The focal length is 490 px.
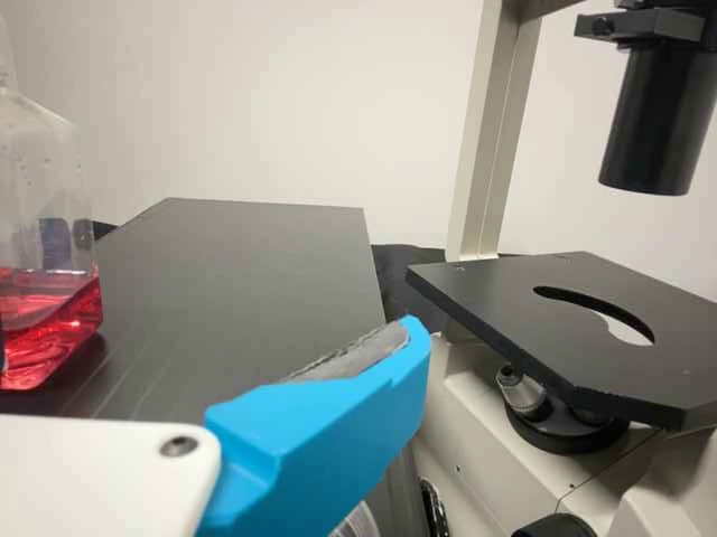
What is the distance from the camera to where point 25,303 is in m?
0.221

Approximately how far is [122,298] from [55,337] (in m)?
0.091

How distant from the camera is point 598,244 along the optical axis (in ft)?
3.437

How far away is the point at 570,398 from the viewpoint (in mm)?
223

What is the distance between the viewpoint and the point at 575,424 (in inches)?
11.67

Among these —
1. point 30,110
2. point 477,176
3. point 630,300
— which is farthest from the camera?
point 477,176

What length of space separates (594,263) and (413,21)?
69.4cm

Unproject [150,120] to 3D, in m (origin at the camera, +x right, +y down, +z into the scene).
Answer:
(-0.412, -0.291, 0.972)

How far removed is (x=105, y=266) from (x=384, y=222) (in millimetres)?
720

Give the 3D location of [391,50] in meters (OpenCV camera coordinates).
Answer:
(0.061, -0.411, 0.929)

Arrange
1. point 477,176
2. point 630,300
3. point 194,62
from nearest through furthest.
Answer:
point 630,300, point 477,176, point 194,62

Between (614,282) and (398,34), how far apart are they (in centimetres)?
72.9

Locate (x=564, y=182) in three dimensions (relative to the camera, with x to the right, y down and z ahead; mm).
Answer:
(421, -174, 1009)

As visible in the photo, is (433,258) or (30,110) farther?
(433,258)

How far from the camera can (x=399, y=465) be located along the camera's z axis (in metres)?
0.201

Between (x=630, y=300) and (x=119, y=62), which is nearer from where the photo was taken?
(x=630, y=300)

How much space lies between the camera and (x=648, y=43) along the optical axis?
0.242 m

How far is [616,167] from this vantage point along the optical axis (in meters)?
0.268

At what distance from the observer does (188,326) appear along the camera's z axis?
29.9 centimetres

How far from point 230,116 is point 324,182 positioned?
0.223 m

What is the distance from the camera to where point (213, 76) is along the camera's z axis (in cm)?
94.2

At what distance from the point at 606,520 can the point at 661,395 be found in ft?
0.286

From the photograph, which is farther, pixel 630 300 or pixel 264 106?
pixel 264 106
